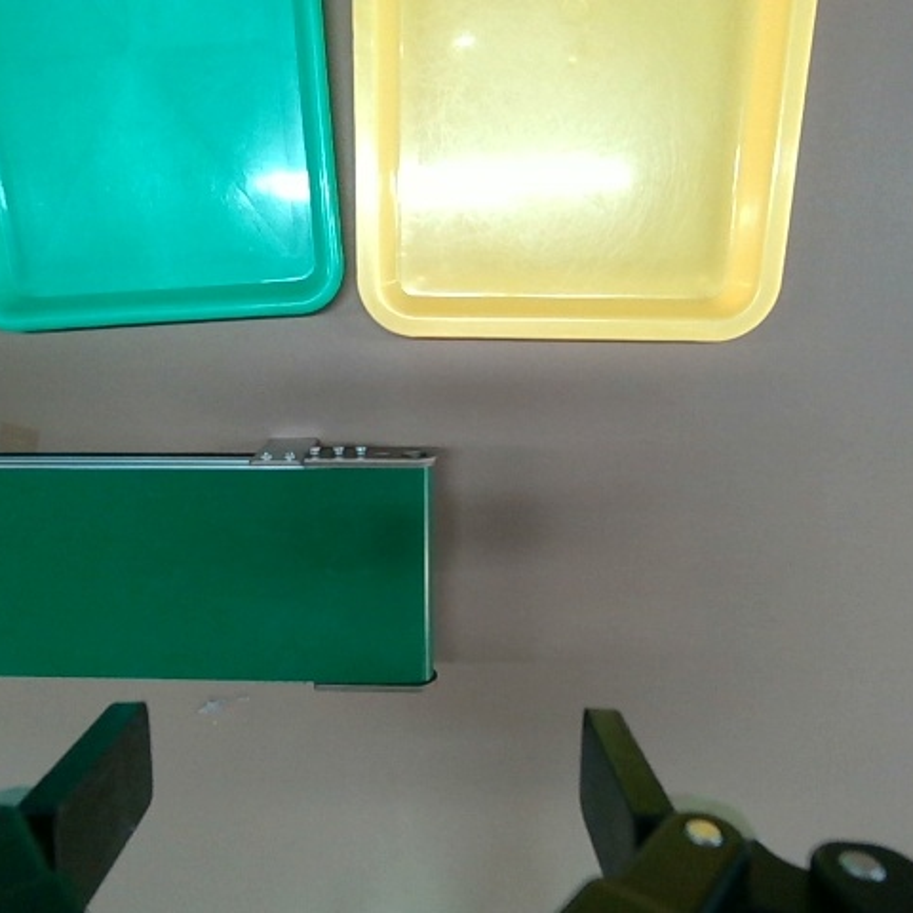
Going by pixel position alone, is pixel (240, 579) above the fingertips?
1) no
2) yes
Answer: 2
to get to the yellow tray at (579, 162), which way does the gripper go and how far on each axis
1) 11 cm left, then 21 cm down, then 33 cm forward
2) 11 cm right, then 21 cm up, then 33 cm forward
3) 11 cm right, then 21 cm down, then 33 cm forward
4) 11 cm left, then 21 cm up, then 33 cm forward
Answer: 2
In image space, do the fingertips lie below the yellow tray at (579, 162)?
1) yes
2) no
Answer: 1
